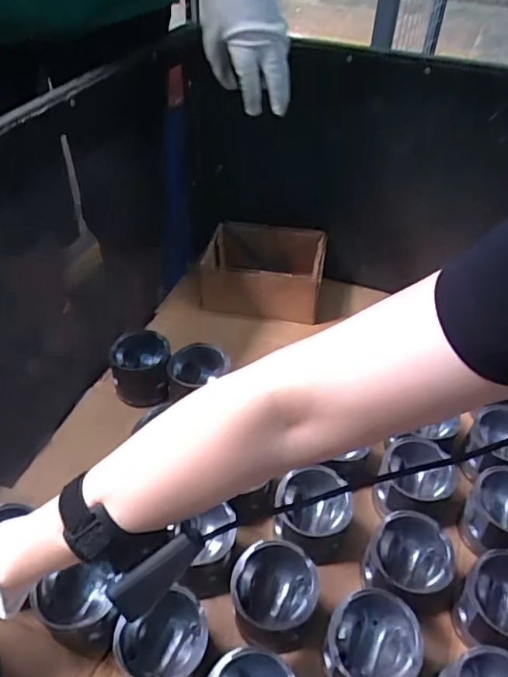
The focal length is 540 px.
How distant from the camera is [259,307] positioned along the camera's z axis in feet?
2.913

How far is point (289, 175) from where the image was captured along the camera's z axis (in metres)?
1.008

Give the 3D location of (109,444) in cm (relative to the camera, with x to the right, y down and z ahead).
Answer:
(-20.1, 14.8, 75.7)

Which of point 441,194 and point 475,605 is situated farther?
point 441,194

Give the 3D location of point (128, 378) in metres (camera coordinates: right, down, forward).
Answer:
(-0.170, 0.054, 0.735)

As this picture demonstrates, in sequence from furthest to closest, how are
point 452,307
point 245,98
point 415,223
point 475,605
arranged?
point 415,223, point 245,98, point 475,605, point 452,307

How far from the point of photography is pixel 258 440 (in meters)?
0.335

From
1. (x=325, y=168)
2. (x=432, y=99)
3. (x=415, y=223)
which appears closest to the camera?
(x=432, y=99)

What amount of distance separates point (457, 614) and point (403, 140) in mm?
609

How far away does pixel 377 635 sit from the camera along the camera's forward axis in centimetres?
52.9

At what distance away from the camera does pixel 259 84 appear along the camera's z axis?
62.7 cm

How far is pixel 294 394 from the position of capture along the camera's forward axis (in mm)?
317

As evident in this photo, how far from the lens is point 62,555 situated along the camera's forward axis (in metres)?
0.363

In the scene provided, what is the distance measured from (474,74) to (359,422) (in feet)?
1.902

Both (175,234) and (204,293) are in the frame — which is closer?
(204,293)

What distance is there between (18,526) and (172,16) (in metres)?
0.649

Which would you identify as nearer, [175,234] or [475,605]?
[475,605]

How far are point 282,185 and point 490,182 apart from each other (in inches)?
15.72

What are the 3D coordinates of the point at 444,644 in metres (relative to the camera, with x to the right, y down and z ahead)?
(0.200, 0.322, 0.568)

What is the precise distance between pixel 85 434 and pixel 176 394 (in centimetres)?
13.6

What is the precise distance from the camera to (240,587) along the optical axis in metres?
0.535

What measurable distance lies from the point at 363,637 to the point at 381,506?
0.515 ft

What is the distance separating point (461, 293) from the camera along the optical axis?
26.7 cm
